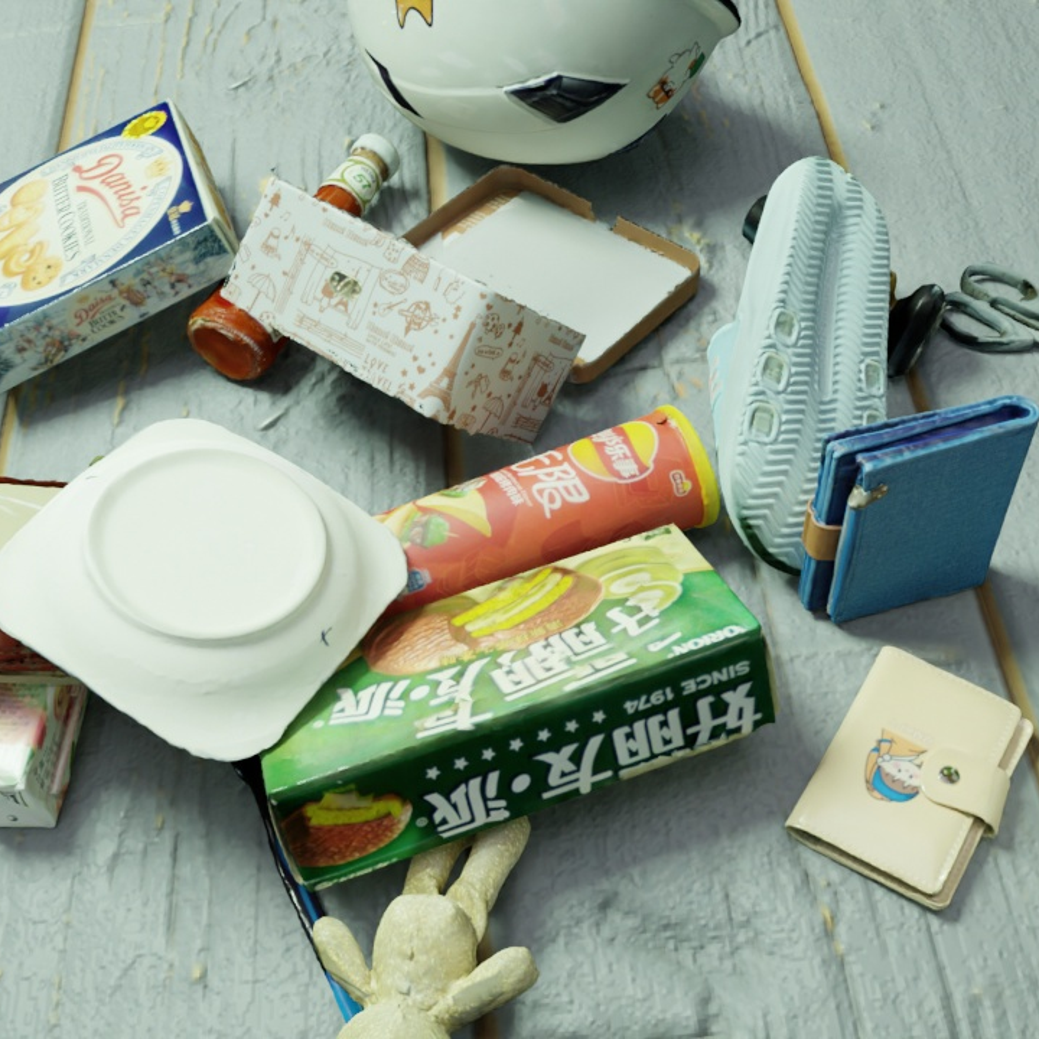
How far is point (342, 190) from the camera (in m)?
0.844
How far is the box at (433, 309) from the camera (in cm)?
81.6
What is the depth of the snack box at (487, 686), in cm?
64.6
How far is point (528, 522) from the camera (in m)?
0.684
